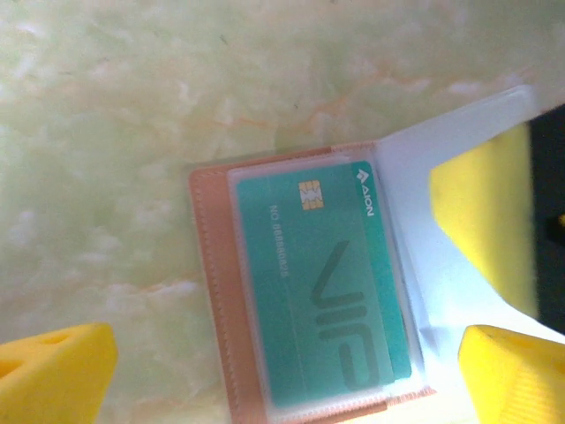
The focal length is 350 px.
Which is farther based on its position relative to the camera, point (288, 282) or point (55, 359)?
point (288, 282)

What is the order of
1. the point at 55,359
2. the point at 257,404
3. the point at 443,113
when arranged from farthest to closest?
the point at 443,113, the point at 257,404, the point at 55,359

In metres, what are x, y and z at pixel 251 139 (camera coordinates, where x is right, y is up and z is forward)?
(-0.013, 0.030, 0.146)

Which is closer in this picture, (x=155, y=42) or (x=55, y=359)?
(x=55, y=359)

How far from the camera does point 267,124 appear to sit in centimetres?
14.7

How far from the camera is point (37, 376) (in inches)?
2.60

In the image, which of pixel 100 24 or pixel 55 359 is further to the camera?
pixel 100 24

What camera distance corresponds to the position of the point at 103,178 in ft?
0.457

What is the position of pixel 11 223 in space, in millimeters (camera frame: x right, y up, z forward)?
(-107, -5, 135)

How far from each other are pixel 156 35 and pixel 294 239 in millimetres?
106

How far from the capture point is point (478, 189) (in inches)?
2.76

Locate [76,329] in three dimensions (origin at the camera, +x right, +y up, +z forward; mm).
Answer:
(-50, -29, 83)

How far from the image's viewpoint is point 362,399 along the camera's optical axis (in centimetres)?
13.1

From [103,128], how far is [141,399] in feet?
0.354

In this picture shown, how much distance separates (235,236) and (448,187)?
7.8 cm

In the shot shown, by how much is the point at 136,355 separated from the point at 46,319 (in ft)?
0.122

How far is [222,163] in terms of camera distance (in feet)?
0.470

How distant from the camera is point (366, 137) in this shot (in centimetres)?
14.9

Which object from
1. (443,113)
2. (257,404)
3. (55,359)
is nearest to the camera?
(55,359)

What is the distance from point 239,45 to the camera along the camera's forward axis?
0.151m

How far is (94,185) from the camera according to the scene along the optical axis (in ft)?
0.455

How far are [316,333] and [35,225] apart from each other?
117mm

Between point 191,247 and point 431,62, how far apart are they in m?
0.133
